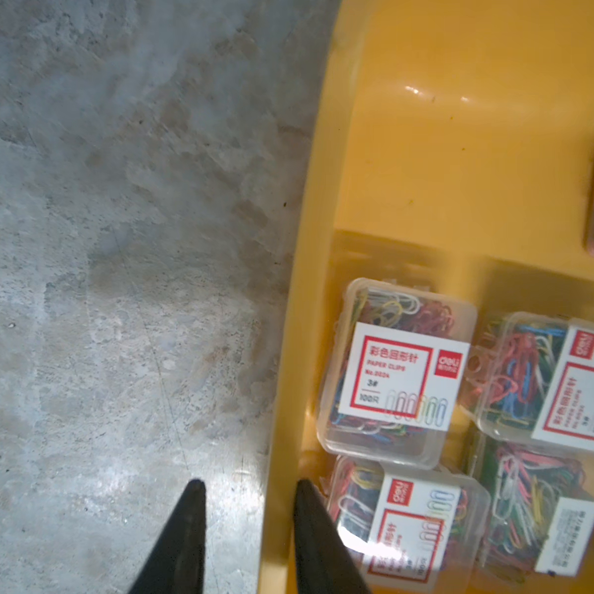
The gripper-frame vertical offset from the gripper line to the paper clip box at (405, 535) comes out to 6 centimeters down.
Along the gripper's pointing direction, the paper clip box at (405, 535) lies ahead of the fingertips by 2 centimeters.
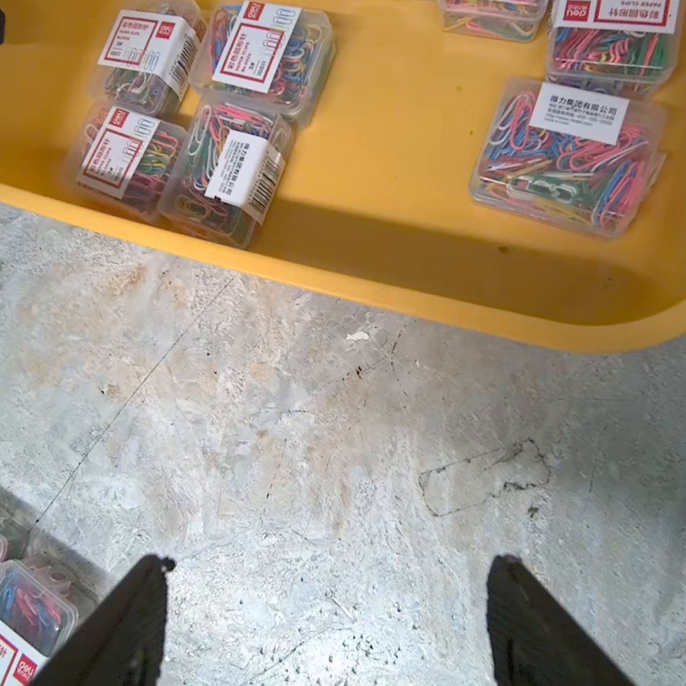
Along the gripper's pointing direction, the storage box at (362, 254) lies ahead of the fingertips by 17 centimeters.
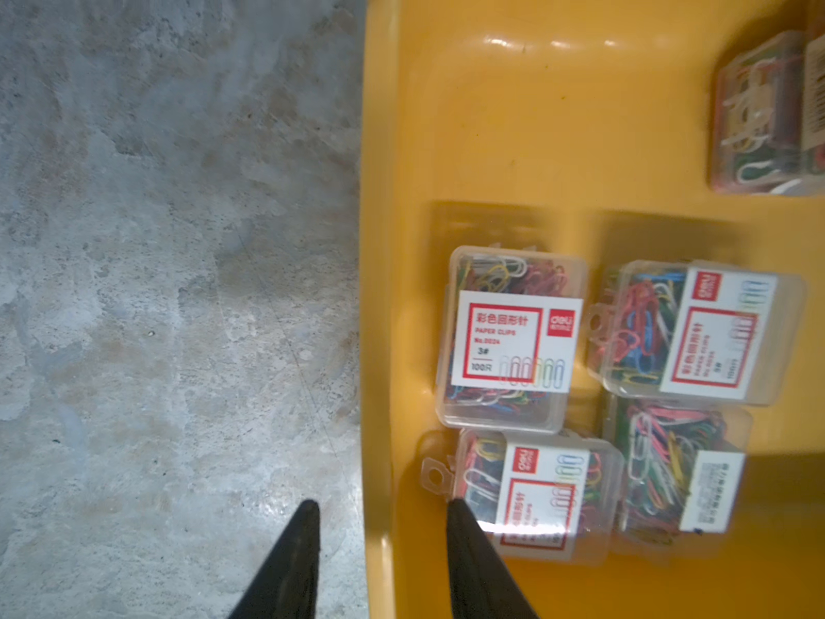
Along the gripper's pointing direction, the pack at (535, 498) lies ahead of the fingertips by 4 centimeters.
